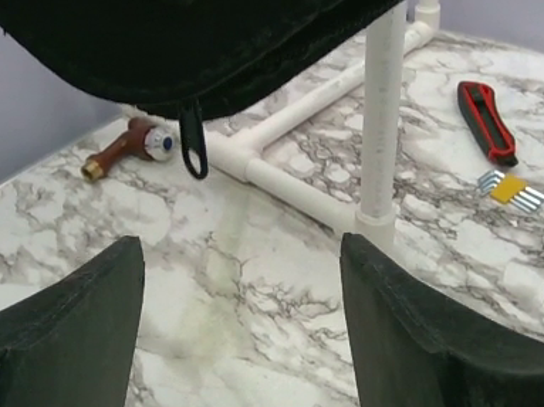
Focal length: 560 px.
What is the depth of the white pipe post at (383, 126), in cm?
41.2
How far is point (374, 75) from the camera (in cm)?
37.7
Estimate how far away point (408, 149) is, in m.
0.597
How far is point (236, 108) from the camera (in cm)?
13.8
